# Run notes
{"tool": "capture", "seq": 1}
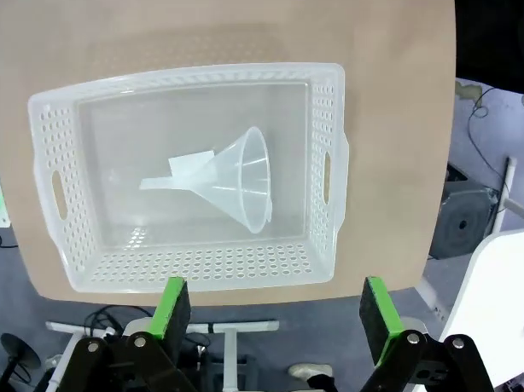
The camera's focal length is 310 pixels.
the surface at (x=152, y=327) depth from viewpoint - 9.9cm.
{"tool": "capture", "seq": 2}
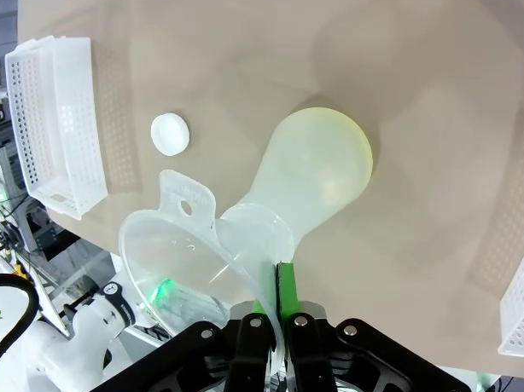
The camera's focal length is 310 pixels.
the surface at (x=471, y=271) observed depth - 28.2cm.
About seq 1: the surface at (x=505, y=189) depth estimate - 138.8cm.
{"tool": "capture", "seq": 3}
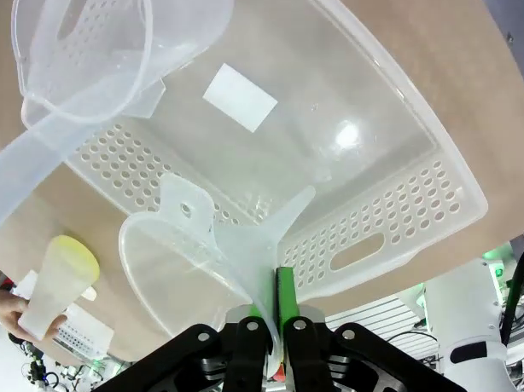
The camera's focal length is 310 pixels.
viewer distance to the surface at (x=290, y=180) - 27.2cm.
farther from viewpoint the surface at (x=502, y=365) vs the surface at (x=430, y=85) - The surface at (x=502, y=365).
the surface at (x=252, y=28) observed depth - 19.6cm.
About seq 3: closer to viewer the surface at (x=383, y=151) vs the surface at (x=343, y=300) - The surface at (x=383, y=151).
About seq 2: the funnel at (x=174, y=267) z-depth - 15.4cm.
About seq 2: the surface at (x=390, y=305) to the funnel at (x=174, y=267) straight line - 29.9cm.
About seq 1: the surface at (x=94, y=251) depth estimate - 33.6cm.
